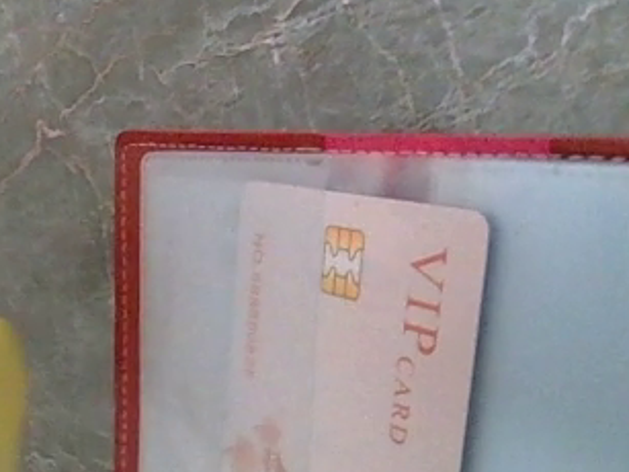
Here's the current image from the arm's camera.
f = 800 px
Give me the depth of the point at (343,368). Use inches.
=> 5.5 inches
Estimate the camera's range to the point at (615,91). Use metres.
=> 0.113 metres
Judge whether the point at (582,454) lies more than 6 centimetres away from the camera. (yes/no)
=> yes
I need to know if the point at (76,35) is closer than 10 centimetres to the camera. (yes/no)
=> no
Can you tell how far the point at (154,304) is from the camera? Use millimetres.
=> 174 millimetres
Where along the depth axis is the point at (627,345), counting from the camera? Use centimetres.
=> 10.9 centimetres
